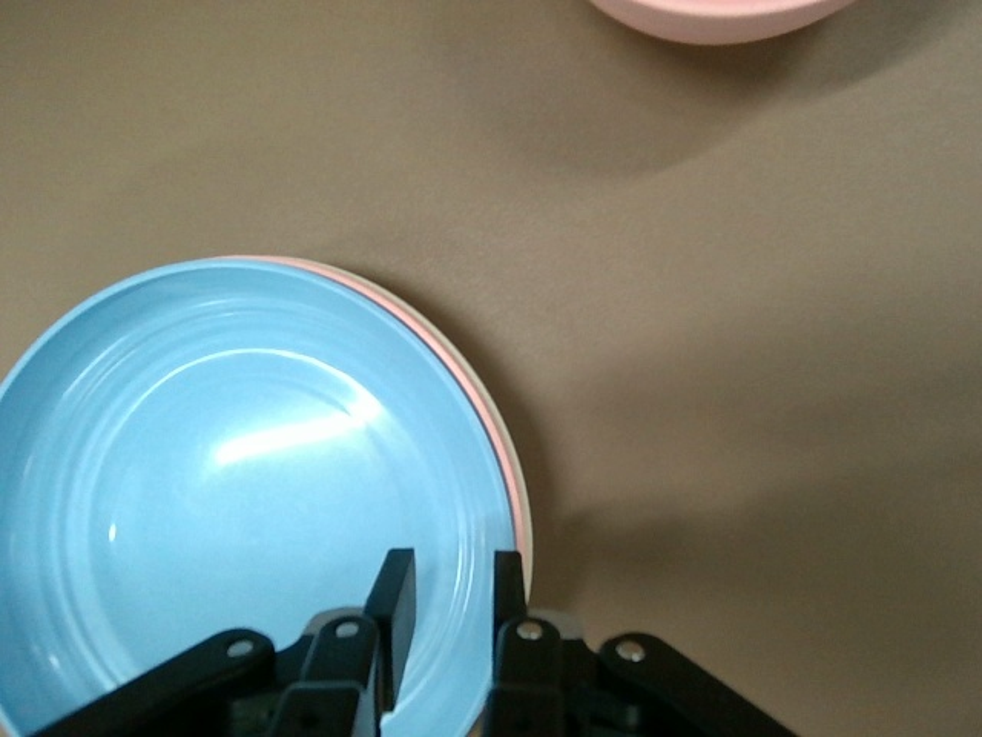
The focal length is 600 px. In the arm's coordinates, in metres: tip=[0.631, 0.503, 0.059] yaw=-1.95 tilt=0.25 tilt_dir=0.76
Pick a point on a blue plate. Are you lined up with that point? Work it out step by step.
Blue plate: at (230, 492)
Going straight down, the gripper lands at: (486, 547)
Gap right in the picture ≈ -0.102 m
Gap up in the picture ≈ 0.014 m
Picture right, in the arm's axes = (cos(yaw), sin(yaw)) = (cos(-1.95), sin(-1.95)) = (-0.370, -0.929)
Picture up, in the arm's axes = (-sin(yaw), cos(yaw)) = (0.929, -0.370)
Move = gap right × picture right + gap up × picture up = -0.102 × (-0.370, -0.929) + 0.014 × (0.929, -0.370) = (0.051, 0.090) m
Target = tip + move = (0.631, 0.503) + (0.051, 0.090) = (0.682, 0.593) m
Distance to move = √(0.051² + 0.090²) = 0.103 m
Lined up (within 0.02 m)? 0.103 ≥ 0.02, so no
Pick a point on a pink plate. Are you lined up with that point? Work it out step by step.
Pink plate: at (456, 370)
Going straight down, the gripper lands at: (486, 547)
Gap right in the picture ≈ -0.006 m
Gap up in the picture ≈ 0.060 m
Picture right, in the arm's axes = (cos(yaw), sin(yaw)) = (cos(-1.95), sin(-1.95)) = (-0.370, -0.929)
Picture up, in the arm's axes = (-sin(yaw), cos(yaw)) = (0.929, -0.370)
Move = gap right × picture right + gap up × picture up = -0.006 × (-0.370, -0.929) + 0.060 × (0.929, -0.370) = (0.058, -0.017) m
Target = tip + move = (0.631, 0.503) + (0.058, -0.017) = (0.689, 0.486) m
Distance to move = √(0.058² + (-0.017)²) = 0.060 m
Lined up (within 0.02 m)? 0.060 ≥ 0.02, so no
